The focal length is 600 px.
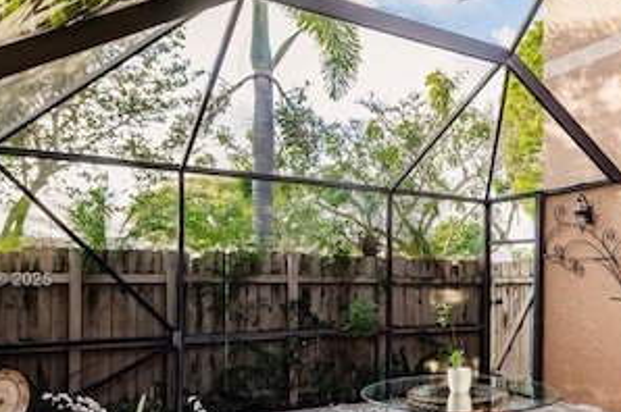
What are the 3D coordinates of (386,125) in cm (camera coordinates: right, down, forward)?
(131, -130, 1013)

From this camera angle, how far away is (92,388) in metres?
5.95

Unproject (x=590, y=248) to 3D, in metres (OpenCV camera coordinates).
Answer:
(3.11, 0.45, 6.23)

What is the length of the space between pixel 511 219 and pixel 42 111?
8.91 metres

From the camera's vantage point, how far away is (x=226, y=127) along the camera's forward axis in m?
10.5

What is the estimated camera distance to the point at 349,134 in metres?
10.2

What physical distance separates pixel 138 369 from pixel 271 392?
1.33m

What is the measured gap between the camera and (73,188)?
825 centimetres

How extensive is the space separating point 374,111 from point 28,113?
5587mm

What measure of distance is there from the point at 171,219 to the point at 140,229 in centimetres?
62

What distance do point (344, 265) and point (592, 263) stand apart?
285 centimetres

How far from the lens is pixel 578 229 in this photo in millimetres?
6419

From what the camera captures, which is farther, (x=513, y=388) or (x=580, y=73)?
(x=580, y=73)

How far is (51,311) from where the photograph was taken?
5932 mm

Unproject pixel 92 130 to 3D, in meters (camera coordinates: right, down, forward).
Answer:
(-2.68, -0.91, 8.88)

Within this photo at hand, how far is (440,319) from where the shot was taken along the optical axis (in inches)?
293

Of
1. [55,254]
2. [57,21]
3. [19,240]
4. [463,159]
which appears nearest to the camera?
[57,21]

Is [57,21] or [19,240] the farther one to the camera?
[19,240]

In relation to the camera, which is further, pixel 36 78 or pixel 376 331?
pixel 376 331

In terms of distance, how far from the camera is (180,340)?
6174 millimetres

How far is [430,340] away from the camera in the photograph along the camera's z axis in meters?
7.40

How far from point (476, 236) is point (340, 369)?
18.1 feet

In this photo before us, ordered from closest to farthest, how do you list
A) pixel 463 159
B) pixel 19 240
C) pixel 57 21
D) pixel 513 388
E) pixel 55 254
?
pixel 57 21 < pixel 513 388 < pixel 55 254 < pixel 19 240 < pixel 463 159
